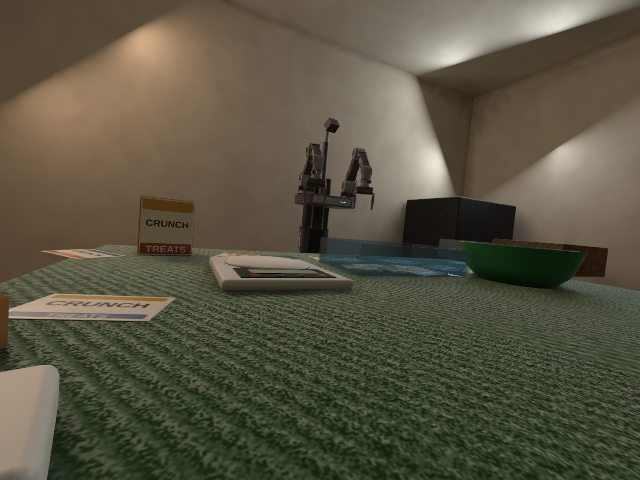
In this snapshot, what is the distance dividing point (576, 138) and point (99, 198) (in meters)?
4.49

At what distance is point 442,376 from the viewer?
0.40m

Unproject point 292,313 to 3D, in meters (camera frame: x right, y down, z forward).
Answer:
(-0.060, 0.160, 0.627)

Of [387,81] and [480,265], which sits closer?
[480,265]

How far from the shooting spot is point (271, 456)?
239 millimetres

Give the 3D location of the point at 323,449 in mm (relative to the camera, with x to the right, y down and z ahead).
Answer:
(3, 183, 251)

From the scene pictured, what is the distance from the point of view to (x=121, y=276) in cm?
83.4

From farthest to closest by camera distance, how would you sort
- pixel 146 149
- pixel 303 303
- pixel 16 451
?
1. pixel 146 149
2. pixel 303 303
3. pixel 16 451

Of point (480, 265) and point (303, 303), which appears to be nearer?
point (303, 303)

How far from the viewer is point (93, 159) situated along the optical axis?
91.24 inches

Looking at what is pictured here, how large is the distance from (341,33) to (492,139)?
7.617ft

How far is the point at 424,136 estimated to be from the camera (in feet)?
12.20

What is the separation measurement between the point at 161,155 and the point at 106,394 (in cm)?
265.3

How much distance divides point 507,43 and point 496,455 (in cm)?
377.0

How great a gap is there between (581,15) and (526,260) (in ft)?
8.73

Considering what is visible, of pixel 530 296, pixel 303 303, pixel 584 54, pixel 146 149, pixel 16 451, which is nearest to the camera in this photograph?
pixel 16 451

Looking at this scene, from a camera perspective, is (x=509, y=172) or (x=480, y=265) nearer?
(x=480, y=265)

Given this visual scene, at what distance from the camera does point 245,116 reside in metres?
2.78

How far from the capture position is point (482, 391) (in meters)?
0.37

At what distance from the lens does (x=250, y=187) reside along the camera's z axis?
2.85m

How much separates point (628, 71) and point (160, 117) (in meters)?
4.19

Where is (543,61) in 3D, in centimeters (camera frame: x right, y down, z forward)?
(239.2, -191.0, 308.9)

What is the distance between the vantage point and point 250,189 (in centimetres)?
285.3
